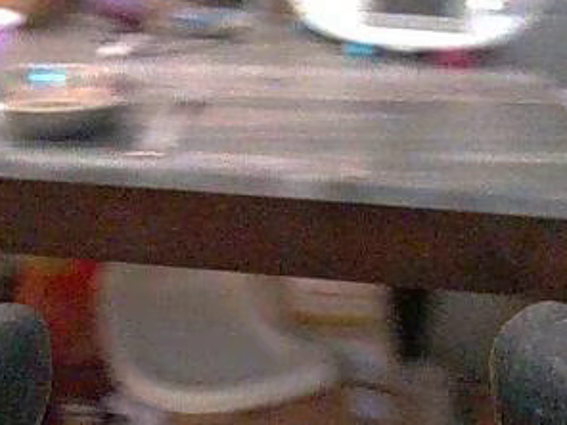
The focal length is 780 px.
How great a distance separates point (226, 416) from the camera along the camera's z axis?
0.954 m

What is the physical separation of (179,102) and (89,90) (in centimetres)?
8.2

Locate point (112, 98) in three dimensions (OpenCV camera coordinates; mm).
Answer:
(-126, -83, 566)

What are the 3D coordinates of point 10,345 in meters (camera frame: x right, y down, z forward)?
(-0.031, 0.015, 0.084)

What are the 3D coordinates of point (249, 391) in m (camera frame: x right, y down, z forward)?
(-0.044, 0.228, 0.964)

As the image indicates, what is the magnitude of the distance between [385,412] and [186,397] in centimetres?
26.0

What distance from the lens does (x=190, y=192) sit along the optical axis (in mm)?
535

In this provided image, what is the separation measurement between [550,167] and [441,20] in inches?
13.54

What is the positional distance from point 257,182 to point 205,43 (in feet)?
1.350

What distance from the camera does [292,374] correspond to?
996mm

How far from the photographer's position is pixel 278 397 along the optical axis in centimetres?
98.0

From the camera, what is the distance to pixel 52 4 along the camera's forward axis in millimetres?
923

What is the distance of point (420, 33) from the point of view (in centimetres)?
86.8

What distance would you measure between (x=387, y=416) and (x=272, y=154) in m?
0.539

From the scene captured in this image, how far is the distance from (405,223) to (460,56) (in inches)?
15.26

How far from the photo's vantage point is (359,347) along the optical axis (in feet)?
3.505

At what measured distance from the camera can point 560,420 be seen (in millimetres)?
84

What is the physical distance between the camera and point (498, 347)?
0.341 feet
